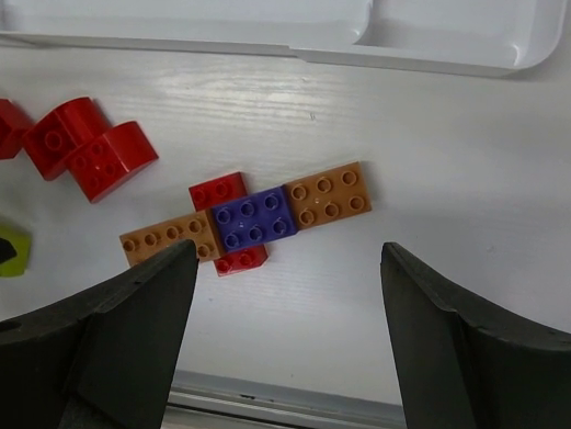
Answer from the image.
> Check which of pixel (169, 300) and pixel (216, 294) is farther from the camera.
1. pixel (169, 300)
2. pixel (216, 294)
2. pixel (216, 294)
> I need to know: is pixel (354, 145) over 5 in from the camera?
1. No
2. Yes
2. Yes
> Pixel (369, 2): more than 20 in from the lens or not?
1. Yes
2. No
2. No
> What's the depth to pixel (236, 295)?
1. 8.6 in
2. 12.3 in
2. 12.3 in
